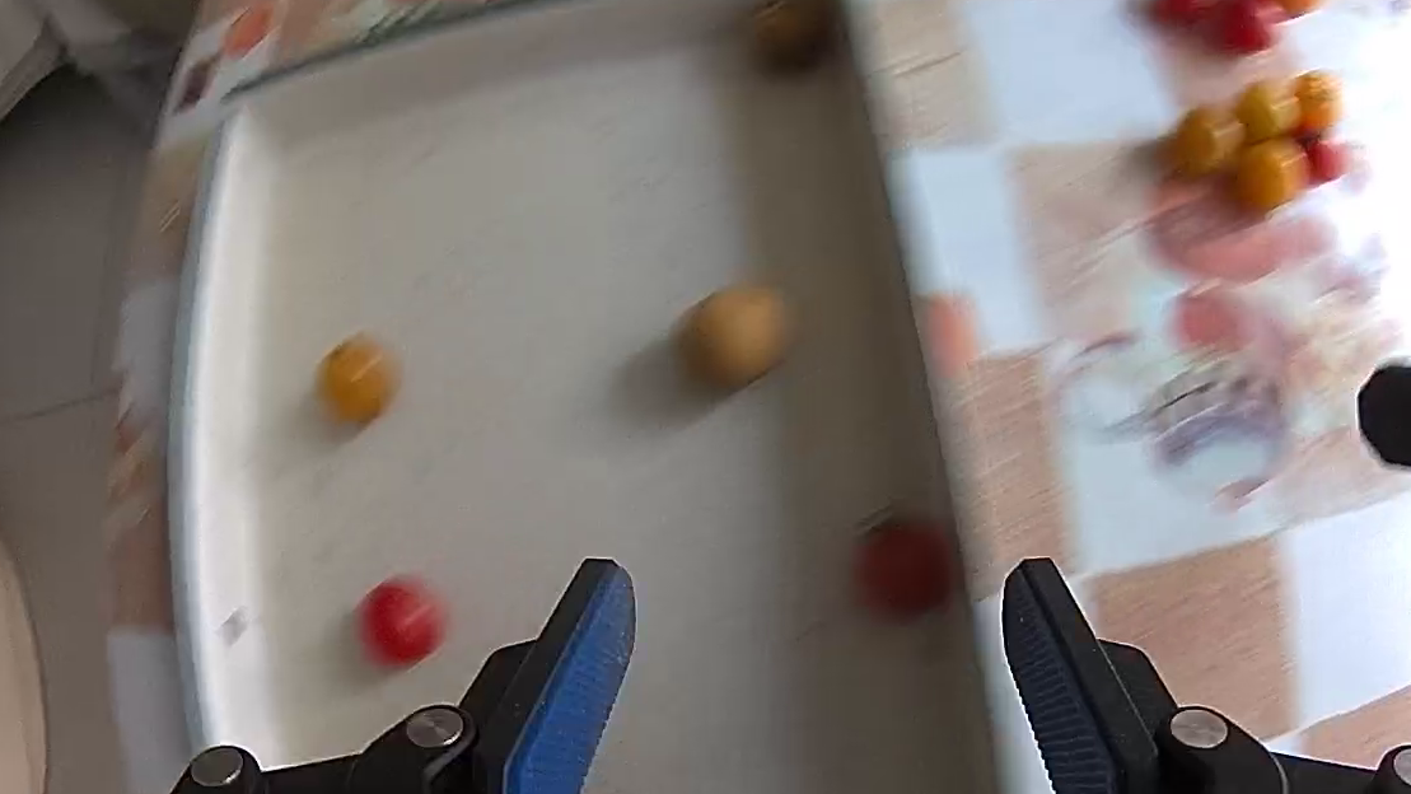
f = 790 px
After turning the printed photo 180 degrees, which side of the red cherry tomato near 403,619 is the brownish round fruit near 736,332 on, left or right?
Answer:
left
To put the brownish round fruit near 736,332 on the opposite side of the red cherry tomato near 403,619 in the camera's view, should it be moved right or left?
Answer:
left
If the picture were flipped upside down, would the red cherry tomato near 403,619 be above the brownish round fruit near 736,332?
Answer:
yes
